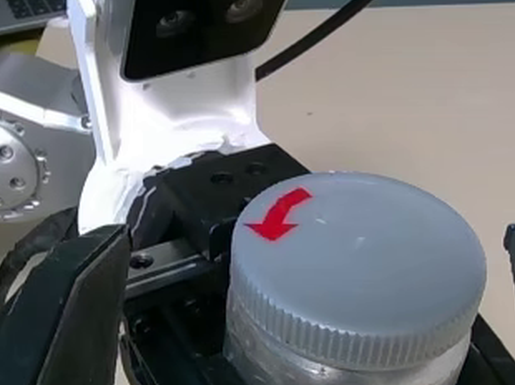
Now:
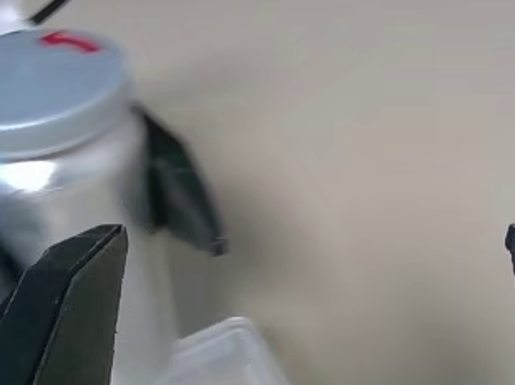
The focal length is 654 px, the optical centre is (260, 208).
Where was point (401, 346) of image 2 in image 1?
out of view
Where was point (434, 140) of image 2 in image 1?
out of view
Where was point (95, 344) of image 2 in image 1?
on the gripper
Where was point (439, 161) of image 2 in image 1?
out of view
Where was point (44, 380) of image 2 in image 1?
on the gripper
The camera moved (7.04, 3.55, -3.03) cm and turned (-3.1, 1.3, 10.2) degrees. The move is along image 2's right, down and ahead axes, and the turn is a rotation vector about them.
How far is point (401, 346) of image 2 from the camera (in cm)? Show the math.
In image 1: out of view, so can't triangulate
Estimated depth ≈ 29.5 cm
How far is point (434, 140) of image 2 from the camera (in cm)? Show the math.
In image 1: out of view, so can't triangulate
Estimated depth ≈ 41.4 cm
